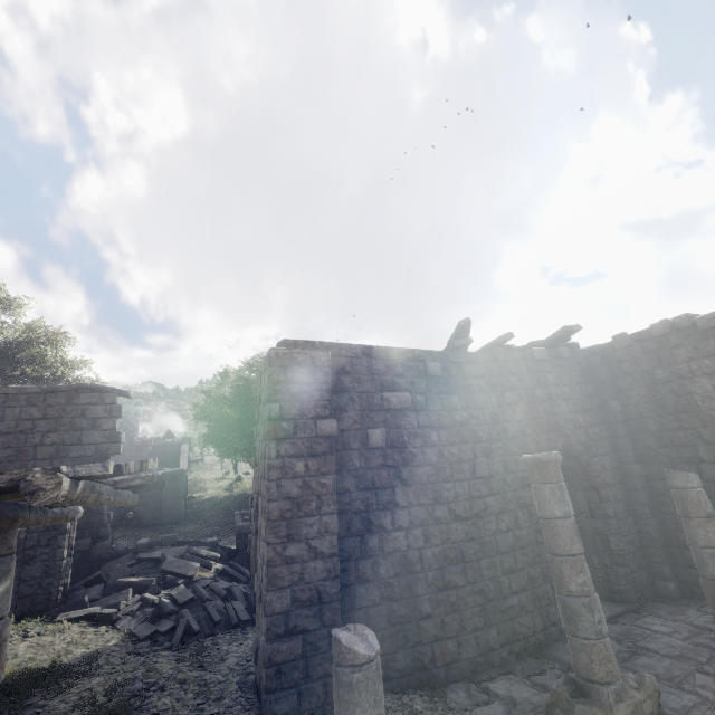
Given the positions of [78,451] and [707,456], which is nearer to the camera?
[707,456]

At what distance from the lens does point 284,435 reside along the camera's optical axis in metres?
6.86

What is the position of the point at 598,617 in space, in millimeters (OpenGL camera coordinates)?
(3362, -3627, -4992)

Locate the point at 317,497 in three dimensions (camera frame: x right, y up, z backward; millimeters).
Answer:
(-749, -2649, -6754)

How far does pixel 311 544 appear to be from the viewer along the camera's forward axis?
6.48m

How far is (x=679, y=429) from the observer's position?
930 cm

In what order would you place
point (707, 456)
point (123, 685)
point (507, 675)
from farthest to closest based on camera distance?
point (707, 456) → point (507, 675) → point (123, 685)

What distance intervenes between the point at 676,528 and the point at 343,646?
397 inches

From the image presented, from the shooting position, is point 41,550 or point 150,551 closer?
point 41,550

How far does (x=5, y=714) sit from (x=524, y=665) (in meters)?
9.09

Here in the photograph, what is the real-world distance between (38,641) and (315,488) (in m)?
7.68

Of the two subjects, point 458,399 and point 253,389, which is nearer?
point 458,399

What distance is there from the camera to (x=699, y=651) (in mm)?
6840

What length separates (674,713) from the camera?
547cm

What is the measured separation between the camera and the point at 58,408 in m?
11.6

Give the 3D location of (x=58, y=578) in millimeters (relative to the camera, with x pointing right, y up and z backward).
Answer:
(-8594, -6345, -10281)

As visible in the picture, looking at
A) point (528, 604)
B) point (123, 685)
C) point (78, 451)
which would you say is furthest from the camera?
point (78, 451)

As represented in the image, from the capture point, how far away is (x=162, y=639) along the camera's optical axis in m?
8.31

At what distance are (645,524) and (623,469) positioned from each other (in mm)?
1427

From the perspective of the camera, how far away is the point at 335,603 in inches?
250

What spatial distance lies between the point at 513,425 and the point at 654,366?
4.39 meters

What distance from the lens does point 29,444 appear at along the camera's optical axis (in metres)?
11.0

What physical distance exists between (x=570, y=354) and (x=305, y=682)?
10681 mm
